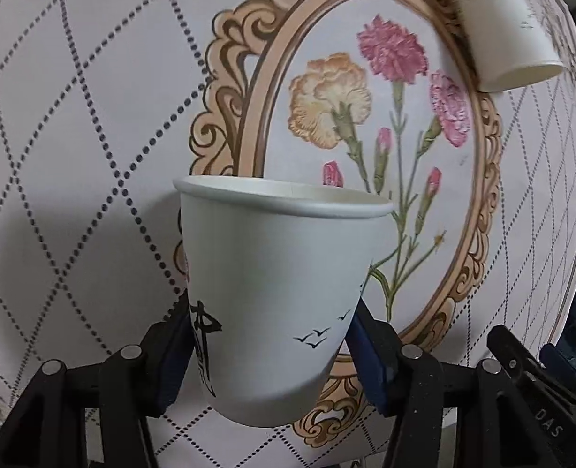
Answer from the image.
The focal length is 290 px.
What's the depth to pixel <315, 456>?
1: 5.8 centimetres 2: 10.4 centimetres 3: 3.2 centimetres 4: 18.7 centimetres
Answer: 4
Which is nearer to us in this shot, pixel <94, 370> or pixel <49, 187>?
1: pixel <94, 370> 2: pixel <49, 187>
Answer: 1
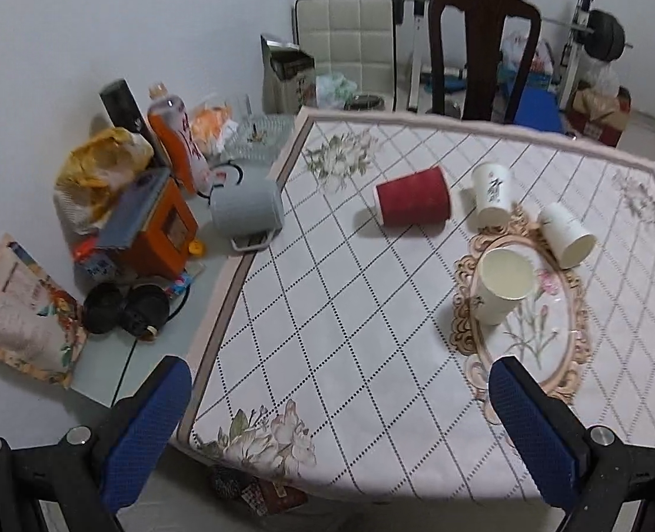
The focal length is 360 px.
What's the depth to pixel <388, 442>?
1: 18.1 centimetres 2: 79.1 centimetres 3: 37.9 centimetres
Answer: 3
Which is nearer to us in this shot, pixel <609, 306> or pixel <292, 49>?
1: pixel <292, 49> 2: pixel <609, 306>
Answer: 2
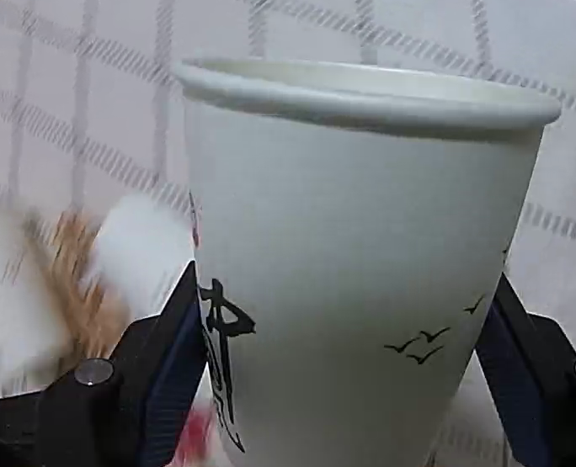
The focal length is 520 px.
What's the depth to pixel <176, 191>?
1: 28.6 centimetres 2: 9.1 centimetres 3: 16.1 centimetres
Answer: 1
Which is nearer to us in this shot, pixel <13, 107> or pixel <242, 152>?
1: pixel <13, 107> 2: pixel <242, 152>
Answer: 2
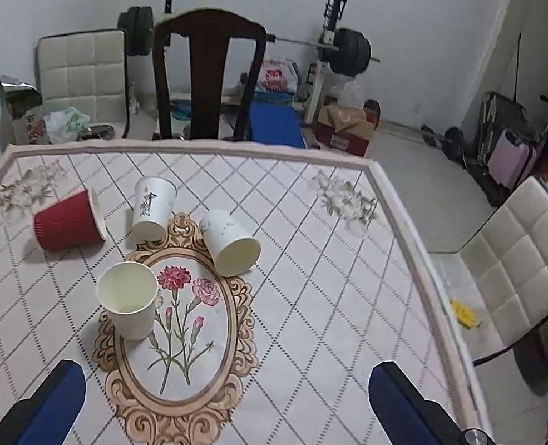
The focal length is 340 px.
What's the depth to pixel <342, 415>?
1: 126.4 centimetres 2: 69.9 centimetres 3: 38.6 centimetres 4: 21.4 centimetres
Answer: 3
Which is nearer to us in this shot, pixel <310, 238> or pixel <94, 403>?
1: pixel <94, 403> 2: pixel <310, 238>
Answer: 1
